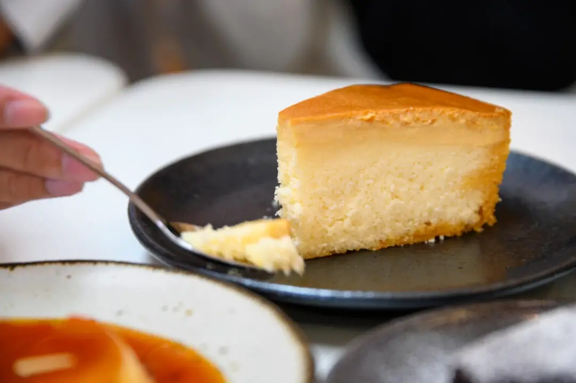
The range from the camera to the slice of cake at pixel (387, 166) is 34 centimetres.
